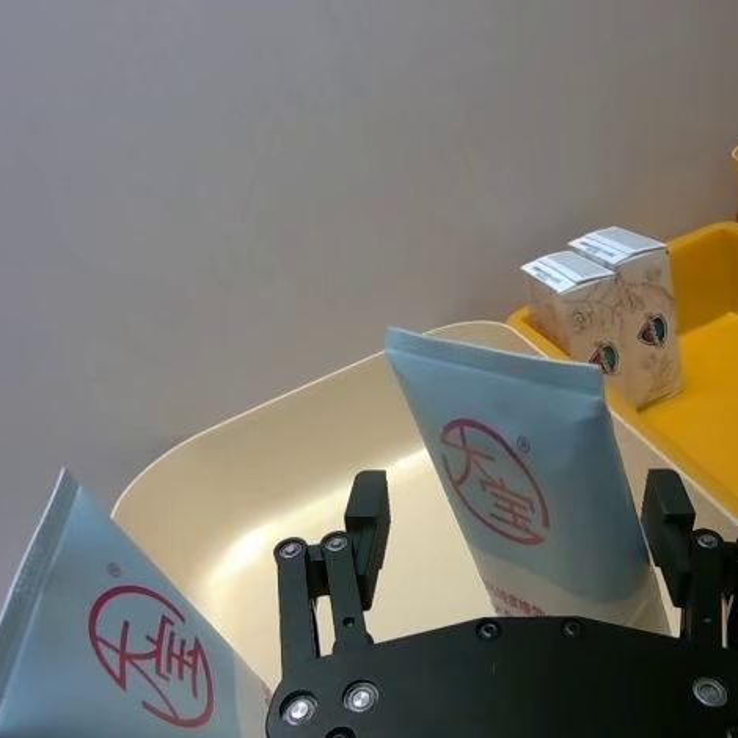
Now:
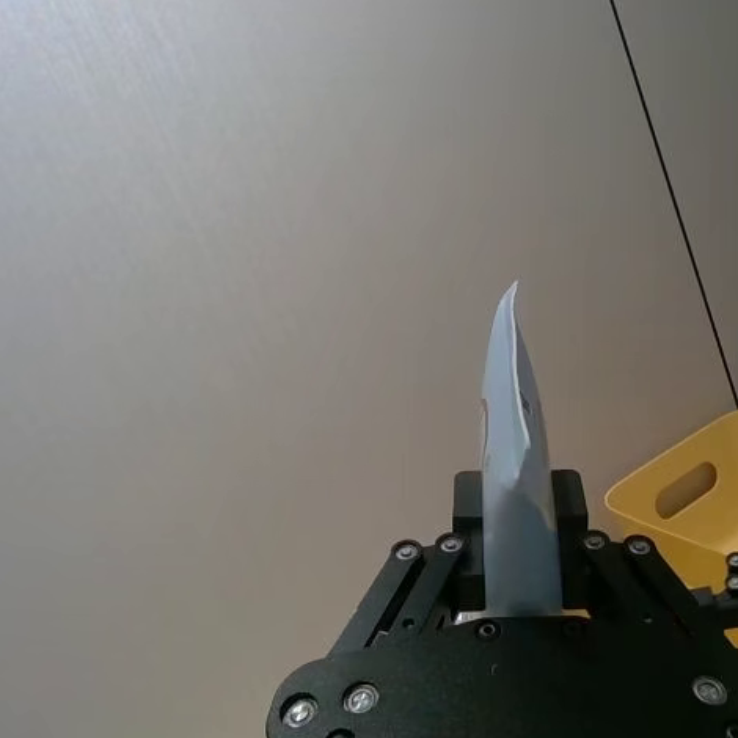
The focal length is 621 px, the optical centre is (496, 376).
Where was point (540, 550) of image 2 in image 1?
moved
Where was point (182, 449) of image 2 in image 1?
out of view
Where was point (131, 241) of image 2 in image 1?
out of view
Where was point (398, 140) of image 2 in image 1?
out of view
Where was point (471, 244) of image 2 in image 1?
out of view
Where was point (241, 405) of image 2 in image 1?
out of view
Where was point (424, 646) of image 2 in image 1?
on the gripper
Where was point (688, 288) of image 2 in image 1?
out of view
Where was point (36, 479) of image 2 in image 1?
out of view
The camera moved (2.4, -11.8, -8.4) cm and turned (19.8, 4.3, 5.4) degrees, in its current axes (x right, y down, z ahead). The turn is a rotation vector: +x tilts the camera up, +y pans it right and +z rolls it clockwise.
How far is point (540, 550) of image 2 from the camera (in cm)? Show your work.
Same point in image 1: it moved, so can't triangulate
Depth ≈ 14.9 cm
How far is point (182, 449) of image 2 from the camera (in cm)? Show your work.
Same point in image 1: out of view, so can't triangulate
Depth ≈ 41.1 cm
